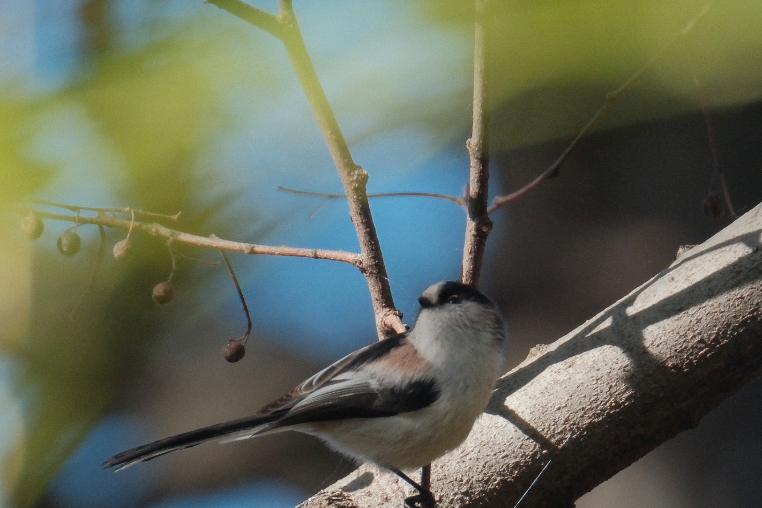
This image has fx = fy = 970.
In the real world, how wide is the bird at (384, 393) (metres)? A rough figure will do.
around 0.05 m
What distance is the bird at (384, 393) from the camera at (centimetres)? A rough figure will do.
around 29 cm
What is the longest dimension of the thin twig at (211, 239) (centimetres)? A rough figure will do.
around 9 cm
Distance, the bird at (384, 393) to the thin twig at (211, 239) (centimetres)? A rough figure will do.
around 7 cm
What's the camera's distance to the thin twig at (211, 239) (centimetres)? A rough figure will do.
around 27 cm
